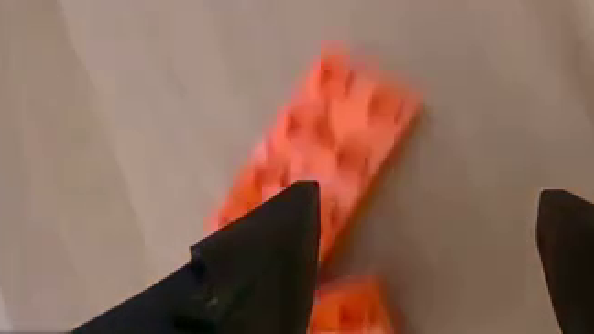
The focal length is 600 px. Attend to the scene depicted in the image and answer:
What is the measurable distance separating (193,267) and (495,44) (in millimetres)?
134

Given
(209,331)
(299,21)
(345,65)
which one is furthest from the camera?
(299,21)

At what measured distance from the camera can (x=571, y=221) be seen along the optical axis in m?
0.091

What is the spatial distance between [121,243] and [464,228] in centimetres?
10.7

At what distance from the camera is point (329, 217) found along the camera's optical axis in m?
0.166

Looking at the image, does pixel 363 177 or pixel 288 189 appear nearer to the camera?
pixel 288 189

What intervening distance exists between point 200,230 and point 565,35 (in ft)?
0.422

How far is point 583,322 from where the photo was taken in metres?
0.089

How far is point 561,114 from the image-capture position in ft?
0.562

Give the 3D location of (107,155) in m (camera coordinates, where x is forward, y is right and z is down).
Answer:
(0.201, -0.059, -0.004)

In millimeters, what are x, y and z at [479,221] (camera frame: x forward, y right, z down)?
(175, 55, 16)

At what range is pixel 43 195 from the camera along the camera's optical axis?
0.204 m

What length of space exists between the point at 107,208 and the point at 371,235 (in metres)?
0.084

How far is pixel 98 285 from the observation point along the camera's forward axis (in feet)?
0.652

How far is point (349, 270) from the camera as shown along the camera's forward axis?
182 mm

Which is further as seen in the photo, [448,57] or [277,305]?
[448,57]

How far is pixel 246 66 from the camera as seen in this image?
193mm

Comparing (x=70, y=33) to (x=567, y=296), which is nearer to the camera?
(x=567, y=296)

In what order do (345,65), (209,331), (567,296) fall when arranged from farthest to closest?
(345,65) → (567,296) → (209,331)

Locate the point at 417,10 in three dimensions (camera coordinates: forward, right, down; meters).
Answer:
(0.182, 0.038, -0.050)

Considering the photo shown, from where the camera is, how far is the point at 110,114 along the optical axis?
201 millimetres

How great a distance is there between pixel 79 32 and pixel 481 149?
13.6 cm
